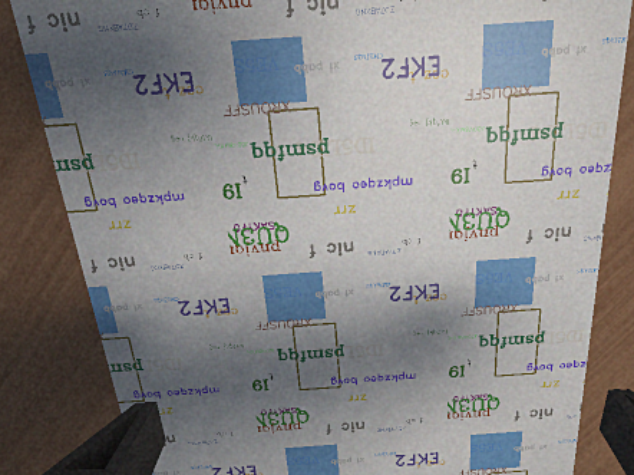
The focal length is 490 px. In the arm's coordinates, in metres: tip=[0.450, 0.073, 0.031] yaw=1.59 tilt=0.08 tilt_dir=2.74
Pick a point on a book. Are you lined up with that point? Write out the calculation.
Book: pixel (340, 240)
Going straight down, the gripper lands at: (362, 285)
Error right in the image ≈ -0.006 m
Error up in the image ≈ 0.015 m
Image right, in the arm's axes = (cos(yaw), sin(yaw)) = (cos(1.59), sin(1.59)) = (-0.019, 1.000)
Image up, in the arm's axes = (-sin(yaw), cos(yaw)) = (-1.000, -0.019)
Move = error right × image right + error up × image up = -0.006 × (-0.019, 1.000) + 0.015 × (-1.000, -0.019) = (-0.015, -0.006) m
New position = tip + move = (0.450, 0.073) + (-0.015, -0.006) = (0.435, 0.067) m
Length of the move = √((-0.015)² + (-0.006)²) = 0.016 m
Lined up (within 0.02 m)? 0.016 < 0.02, so yes
